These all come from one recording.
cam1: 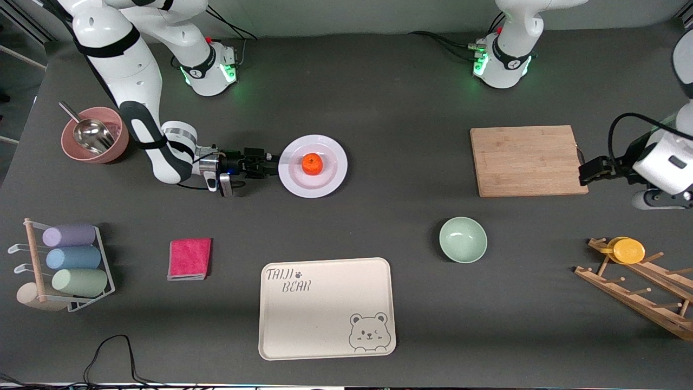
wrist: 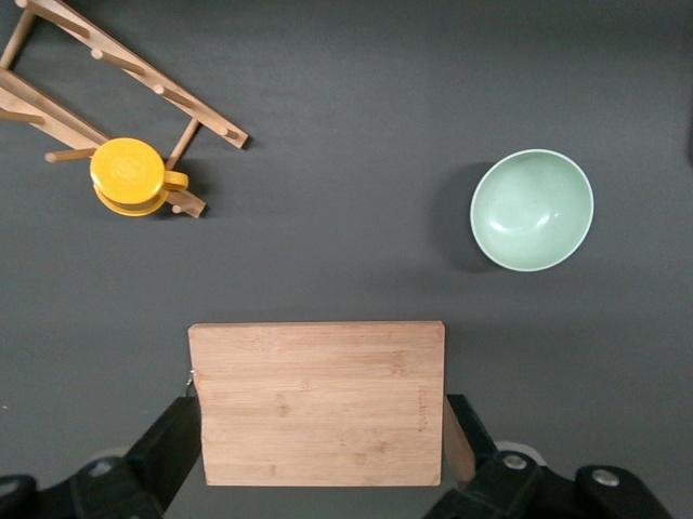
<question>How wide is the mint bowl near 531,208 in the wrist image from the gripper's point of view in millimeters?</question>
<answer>The mint bowl near 531,208 in the wrist image has a width of 133 millimeters.</answer>
